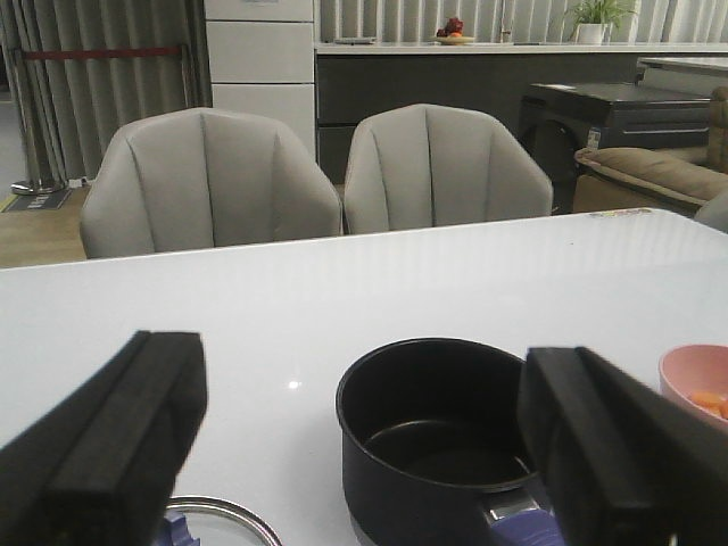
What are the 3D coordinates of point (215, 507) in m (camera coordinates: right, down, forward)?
(-0.113, 0.197, 0.425)

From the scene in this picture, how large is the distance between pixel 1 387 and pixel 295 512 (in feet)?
1.139

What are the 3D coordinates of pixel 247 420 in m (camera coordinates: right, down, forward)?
(-0.110, 0.162, 0.524)

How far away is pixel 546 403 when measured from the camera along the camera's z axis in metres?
0.095

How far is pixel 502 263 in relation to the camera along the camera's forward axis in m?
0.863

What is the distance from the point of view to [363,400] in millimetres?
479

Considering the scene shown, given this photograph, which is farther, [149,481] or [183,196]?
[183,196]

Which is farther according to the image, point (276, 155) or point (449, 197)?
point (449, 197)

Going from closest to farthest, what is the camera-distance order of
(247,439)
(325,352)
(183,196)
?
(247,439)
(325,352)
(183,196)

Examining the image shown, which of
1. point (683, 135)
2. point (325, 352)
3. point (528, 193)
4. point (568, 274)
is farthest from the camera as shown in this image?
point (683, 135)

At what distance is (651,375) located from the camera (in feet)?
1.970

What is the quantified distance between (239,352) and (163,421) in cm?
56.4

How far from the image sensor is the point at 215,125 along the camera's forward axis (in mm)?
1160

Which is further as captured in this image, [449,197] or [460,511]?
[449,197]

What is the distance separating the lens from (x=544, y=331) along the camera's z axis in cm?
68.2

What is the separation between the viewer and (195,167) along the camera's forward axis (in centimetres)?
114.4

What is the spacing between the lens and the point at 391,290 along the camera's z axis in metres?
0.775

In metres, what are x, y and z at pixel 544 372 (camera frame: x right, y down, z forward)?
(0.031, 0.022, 0.097)

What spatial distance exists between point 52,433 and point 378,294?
695 mm

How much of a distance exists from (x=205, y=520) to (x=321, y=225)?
759 millimetres

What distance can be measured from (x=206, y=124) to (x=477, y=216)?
634 millimetres

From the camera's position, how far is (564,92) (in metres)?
2.214

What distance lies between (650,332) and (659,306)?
79 mm
